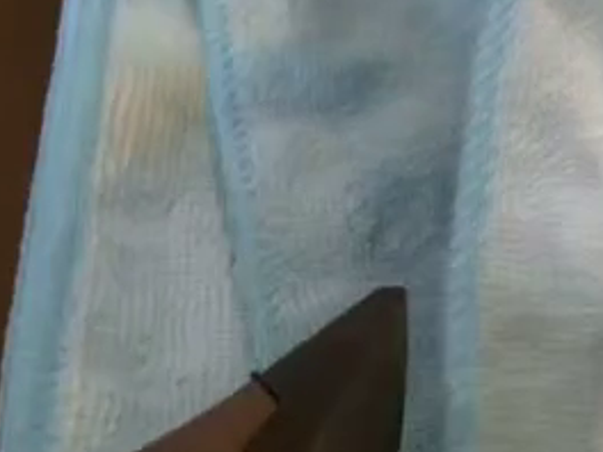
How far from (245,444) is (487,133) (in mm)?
84

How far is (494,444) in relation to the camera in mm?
117

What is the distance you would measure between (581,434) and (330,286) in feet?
0.170

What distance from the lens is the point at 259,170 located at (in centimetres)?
15.0

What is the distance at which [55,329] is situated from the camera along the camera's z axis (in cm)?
12.9

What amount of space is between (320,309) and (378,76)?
5.8 centimetres

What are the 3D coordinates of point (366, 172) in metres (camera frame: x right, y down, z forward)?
(0.014, -0.011, 0.152)

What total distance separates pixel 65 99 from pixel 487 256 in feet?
0.282

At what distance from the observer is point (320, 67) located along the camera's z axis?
16.6cm

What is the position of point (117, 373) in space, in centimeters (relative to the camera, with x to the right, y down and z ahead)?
(-2.8, 2.3, 12.7)

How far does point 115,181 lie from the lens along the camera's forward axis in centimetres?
14.5

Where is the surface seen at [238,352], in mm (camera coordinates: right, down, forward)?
(-10, 22, 134)

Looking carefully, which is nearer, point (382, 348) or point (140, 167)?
point (382, 348)

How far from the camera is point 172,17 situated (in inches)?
6.55

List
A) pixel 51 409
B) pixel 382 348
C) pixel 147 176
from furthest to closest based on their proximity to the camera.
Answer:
1. pixel 147 176
2. pixel 51 409
3. pixel 382 348

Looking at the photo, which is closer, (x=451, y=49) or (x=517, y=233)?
(x=517, y=233)

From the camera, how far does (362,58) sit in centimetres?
16.9

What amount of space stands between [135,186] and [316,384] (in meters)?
0.081

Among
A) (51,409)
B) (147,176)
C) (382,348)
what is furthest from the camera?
(147,176)

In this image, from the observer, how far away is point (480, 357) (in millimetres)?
119

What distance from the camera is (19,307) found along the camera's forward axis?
0.433 feet

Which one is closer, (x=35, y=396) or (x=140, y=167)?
(x=35, y=396)
